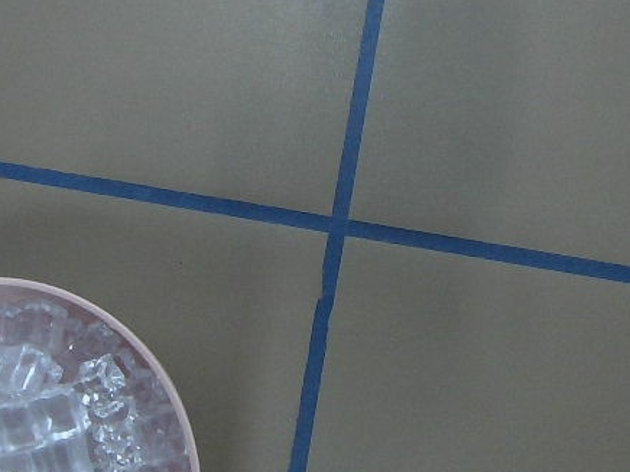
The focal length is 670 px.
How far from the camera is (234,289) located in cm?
40.3

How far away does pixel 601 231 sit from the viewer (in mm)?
410

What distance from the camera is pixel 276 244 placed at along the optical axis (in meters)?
0.41

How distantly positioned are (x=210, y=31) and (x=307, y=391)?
0.23 meters

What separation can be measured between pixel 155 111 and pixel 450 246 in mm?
200

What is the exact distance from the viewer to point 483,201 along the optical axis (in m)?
0.41

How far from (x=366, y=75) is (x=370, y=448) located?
0.22 metres

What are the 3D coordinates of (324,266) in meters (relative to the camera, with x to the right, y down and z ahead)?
(0.005, 0.018, 0.405)

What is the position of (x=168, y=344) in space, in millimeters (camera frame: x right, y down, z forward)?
(-88, 65, 400)

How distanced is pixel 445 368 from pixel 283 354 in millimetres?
95

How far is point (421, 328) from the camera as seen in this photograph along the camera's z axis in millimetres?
404

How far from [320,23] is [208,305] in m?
0.19

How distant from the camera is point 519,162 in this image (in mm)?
413

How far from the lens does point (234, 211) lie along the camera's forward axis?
0.41 m

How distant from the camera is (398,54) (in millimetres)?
417

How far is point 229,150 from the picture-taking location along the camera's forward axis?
0.41m

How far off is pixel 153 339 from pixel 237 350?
5.1cm

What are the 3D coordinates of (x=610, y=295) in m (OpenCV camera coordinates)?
(0.174, 0.035, 0.407)
